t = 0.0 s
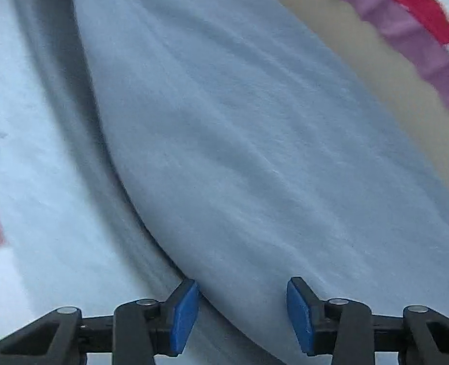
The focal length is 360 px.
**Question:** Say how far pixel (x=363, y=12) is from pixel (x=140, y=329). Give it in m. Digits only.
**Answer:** 0.443

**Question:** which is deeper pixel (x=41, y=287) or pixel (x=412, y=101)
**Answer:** pixel (x=412, y=101)

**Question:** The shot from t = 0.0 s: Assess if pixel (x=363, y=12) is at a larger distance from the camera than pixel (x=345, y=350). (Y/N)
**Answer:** Y

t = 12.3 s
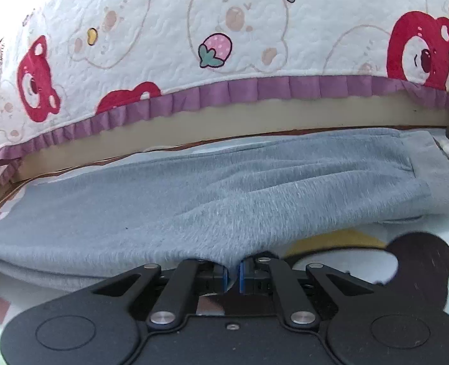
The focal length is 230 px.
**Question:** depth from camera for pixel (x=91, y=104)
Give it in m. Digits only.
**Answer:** 0.489

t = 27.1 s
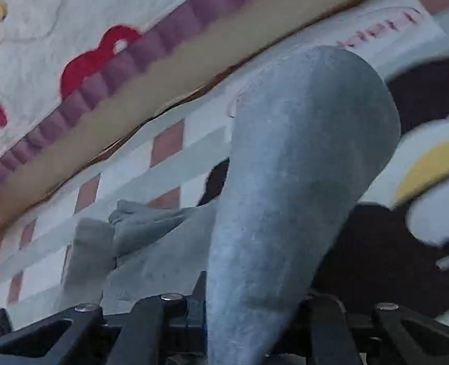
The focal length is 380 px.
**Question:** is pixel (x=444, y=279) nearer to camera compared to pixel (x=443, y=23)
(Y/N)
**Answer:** Y

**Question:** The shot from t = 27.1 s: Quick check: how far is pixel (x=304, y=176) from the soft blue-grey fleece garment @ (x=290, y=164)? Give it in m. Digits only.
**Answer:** 0.005

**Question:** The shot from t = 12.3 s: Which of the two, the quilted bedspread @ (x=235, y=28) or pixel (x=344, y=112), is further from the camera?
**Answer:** pixel (x=344, y=112)

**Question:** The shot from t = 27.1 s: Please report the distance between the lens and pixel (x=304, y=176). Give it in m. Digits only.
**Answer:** 0.097

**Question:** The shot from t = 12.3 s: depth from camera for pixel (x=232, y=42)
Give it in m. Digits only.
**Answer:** 0.386

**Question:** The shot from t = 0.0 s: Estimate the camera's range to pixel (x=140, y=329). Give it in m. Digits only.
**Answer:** 0.080

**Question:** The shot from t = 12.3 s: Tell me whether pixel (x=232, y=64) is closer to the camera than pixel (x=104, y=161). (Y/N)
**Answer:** Y

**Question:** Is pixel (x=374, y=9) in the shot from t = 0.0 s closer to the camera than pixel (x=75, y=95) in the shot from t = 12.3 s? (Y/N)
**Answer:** Y

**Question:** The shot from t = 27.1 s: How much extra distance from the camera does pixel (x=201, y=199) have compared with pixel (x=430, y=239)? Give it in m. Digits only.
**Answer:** 0.197

